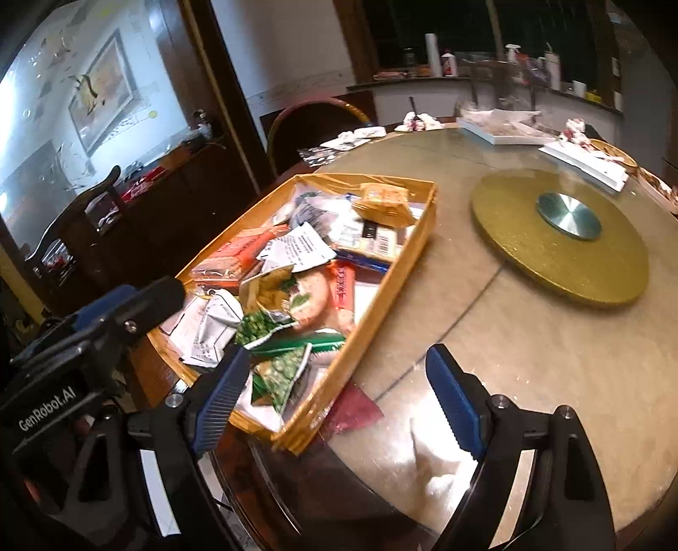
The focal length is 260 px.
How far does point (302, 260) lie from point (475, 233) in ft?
0.776

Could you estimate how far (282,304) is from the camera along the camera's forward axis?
18.6cm

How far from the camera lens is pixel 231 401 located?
86mm

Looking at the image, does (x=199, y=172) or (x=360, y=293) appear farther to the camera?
(x=199, y=172)

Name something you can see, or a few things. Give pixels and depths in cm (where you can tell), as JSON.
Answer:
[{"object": "dark red scrap", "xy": [352, 411], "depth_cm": 18.5}, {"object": "green-and-gold pea snack bag", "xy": [271, 322], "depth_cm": 16.5}, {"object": "gold-rimmed tray", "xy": [420, 237], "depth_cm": 24.3}, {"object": "gold lazy Susan", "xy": [564, 237]}]

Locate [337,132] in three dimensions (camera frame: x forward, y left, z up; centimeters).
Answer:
(146.0, -0.3, 92.9)

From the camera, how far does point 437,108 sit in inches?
48.29

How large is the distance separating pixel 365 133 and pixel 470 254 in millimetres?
629

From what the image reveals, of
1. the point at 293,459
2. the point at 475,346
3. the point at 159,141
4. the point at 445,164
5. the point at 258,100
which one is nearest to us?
the point at 293,459

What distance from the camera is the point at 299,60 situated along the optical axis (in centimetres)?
115.6

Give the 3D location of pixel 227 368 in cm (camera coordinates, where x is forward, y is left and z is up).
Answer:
(8.8, 4.1, -3.4)

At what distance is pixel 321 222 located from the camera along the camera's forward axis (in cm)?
26.3

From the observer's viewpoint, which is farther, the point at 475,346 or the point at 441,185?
the point at 441,185

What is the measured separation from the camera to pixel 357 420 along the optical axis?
182 millimetres

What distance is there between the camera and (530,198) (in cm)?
30.3

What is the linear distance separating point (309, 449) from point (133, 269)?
91.0 centimetres

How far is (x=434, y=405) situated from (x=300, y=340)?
0.121 metres

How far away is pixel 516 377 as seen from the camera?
0.576 ft
